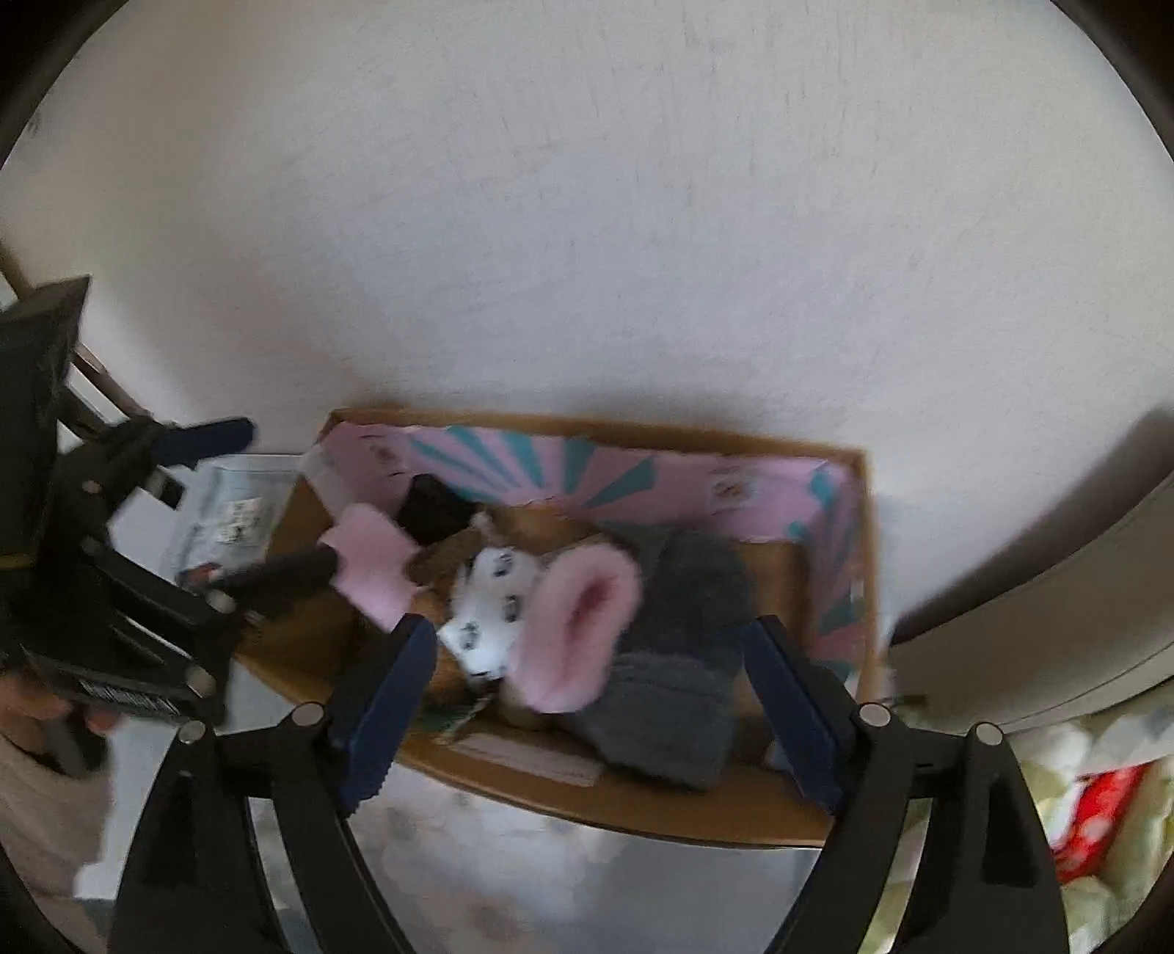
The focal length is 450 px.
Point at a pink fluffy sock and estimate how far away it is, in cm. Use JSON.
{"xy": [580, 624], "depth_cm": 19.9}
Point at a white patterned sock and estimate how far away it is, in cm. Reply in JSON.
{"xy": [489, 602], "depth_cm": 21.6}
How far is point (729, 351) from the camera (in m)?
0.17
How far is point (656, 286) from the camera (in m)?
0.15
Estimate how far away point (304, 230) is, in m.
0.15
